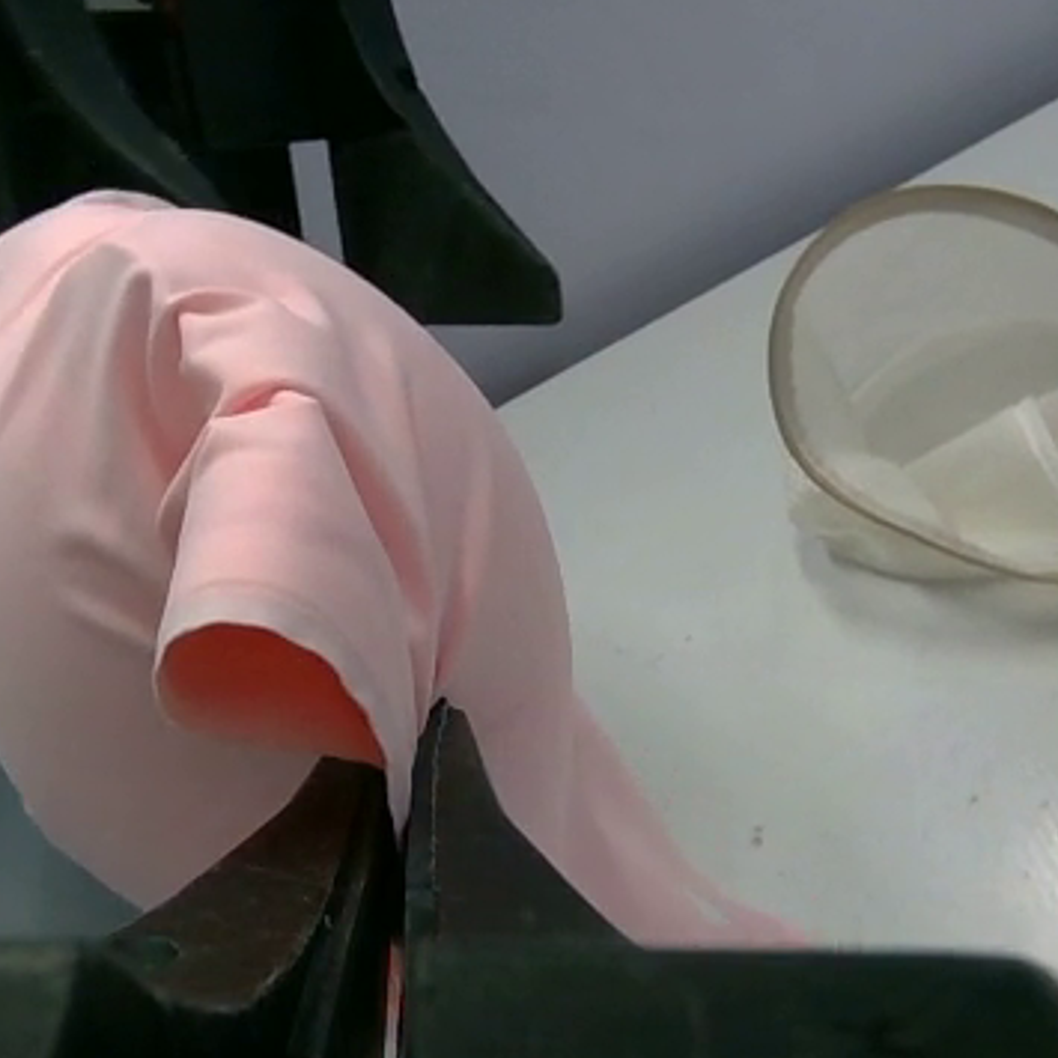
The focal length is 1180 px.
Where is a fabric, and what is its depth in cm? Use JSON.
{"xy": [225, 445], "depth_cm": 13.3}
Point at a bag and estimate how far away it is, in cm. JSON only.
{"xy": [996, 382], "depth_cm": 50.6}
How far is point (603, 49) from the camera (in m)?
0.694
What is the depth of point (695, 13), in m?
0.688
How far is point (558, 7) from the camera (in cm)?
67.7
